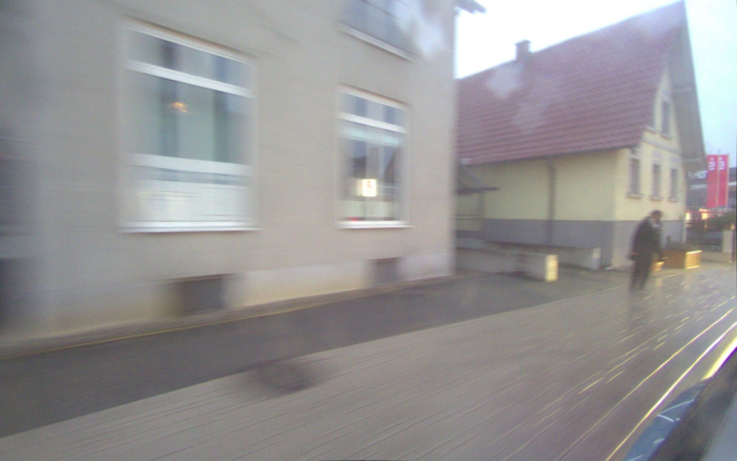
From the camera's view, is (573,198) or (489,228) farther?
(489,228)

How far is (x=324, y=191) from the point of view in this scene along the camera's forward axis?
21.5 feet

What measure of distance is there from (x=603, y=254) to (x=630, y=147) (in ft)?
11.3

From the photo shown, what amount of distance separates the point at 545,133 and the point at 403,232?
936 centimetres

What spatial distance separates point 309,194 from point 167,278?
2483 millimetres

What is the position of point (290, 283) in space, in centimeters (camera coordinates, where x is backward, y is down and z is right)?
(-614, 89, -117)

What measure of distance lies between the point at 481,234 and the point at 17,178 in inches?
517

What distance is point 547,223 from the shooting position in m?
13.6

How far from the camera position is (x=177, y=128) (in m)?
5.26

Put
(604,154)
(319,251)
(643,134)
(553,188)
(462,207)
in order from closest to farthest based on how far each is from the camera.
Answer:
1. (319,251)
2. (643,134)
3. (604,154)
4. (553,188)
5. (462,207)

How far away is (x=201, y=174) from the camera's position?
5.24 metres

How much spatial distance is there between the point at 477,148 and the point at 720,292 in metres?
9.99

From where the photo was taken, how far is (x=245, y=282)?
5.60m

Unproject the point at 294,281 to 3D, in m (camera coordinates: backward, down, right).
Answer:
(-6.19, 0.86, -1.12)

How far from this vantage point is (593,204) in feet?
41.1

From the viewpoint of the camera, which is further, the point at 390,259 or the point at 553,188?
the point at 553,188

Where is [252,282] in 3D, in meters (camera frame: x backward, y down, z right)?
(-5.67, 0.82, -1.66)

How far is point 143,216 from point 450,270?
21.7 ft

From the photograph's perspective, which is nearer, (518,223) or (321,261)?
(321,261)

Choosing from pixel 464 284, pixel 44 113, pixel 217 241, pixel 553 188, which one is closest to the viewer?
pixel 44 113

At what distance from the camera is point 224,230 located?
17.7 ft

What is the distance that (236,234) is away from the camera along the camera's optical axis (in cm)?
551

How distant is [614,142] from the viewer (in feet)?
38.6
